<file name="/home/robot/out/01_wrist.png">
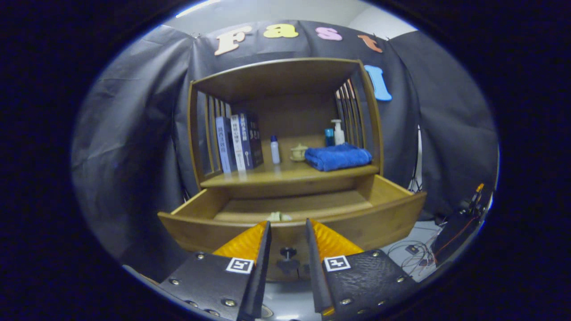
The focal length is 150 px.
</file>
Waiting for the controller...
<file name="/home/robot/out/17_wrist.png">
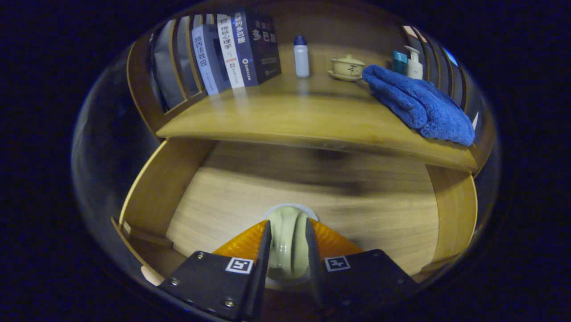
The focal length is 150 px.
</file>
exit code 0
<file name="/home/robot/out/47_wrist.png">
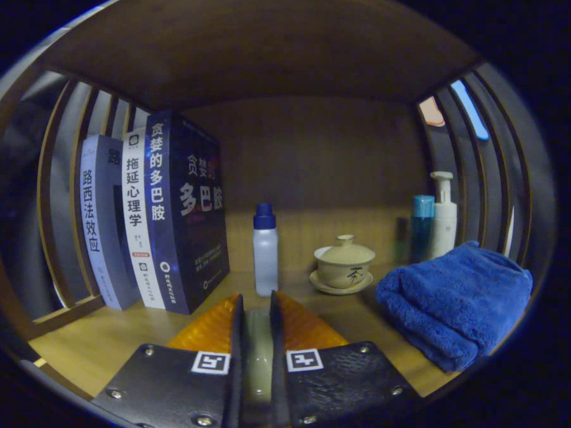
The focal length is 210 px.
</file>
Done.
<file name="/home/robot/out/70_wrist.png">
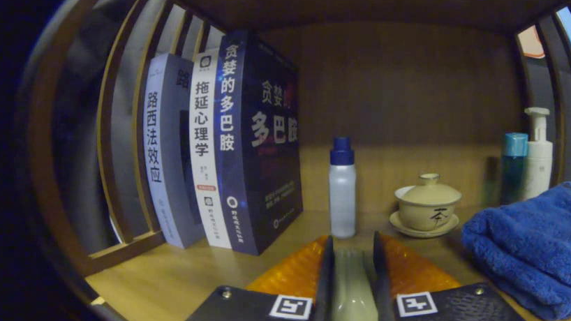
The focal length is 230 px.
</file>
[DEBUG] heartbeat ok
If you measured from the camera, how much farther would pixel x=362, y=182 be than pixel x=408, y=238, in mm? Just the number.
108

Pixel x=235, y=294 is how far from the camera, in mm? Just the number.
75

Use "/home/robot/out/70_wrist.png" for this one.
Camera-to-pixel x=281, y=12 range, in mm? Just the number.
296

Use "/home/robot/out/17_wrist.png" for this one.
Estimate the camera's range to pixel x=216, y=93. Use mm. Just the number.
261

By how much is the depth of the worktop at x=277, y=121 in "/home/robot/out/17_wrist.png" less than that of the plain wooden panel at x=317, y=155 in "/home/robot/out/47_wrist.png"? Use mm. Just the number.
194

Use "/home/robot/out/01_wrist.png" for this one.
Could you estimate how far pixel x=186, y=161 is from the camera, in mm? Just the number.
614

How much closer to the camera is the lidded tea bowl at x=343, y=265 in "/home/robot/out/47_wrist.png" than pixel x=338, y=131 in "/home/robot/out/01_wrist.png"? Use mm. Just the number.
356

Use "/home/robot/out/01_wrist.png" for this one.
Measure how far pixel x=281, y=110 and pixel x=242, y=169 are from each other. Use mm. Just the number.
368

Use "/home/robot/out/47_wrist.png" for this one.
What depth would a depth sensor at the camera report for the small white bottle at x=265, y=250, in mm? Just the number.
240

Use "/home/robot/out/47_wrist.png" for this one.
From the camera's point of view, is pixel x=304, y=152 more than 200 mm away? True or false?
true

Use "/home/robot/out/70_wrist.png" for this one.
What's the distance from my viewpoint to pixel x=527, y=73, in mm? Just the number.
181

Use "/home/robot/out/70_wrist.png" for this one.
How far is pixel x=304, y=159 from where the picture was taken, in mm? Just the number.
356

